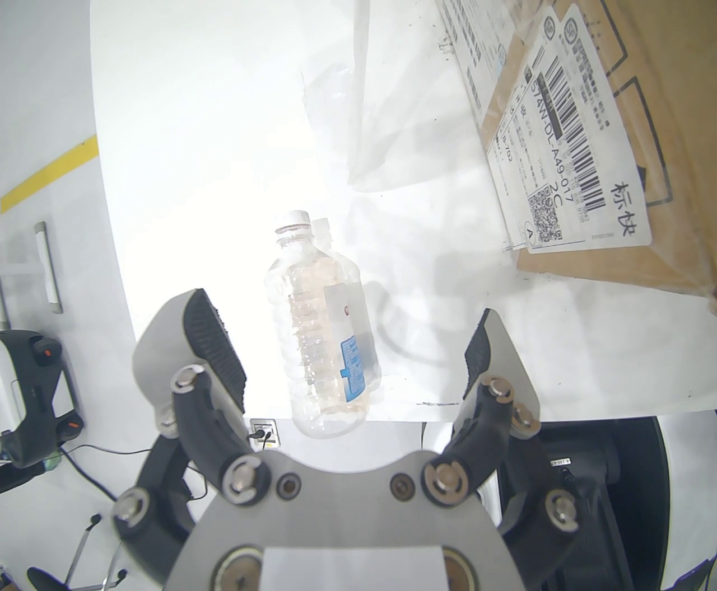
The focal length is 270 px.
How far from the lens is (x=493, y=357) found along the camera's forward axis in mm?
95

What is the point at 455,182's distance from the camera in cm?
19.5

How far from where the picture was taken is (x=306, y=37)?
204 millimetres

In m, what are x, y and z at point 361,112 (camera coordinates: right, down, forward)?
(0.010, -0.145, 0.204)

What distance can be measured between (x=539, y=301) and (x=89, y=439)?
6.882ft

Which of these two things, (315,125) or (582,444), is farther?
(582,444)

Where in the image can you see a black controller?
(33,387)

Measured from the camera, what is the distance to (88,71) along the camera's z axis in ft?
3.31

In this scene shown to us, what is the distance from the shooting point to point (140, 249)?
28.2cm

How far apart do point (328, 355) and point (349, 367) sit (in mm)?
21

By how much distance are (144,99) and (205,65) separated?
0.259 ft

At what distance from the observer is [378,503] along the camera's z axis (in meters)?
0.06

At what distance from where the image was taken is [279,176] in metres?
0.23

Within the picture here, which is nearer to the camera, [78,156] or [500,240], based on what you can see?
[500,240]

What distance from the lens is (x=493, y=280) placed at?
19.8 cm

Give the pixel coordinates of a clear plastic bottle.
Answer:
[319, 330]

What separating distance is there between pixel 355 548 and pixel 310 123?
255 millimetres

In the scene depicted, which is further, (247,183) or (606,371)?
(247,183)

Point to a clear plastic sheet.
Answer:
(358,112)

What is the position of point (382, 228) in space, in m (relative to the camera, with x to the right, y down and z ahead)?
(0.027, -0.056, 0.214)
